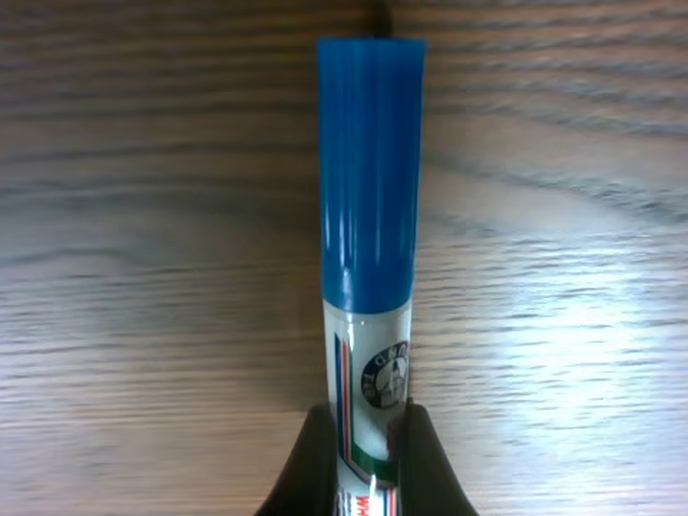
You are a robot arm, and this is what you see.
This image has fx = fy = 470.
**What depth would a depth sensor at the camera report for point (371, 201) (centimetres)? Don't use digits.**
Six centimetres.

**How far away from the viewer does point (392, 201) sit (centimetres)? Don't use digits.**
Seven centimetres.

**How far are point (254, 224) and point (221, 91) from each other (centimetres)? Don't use digits.**
Two centimetres.

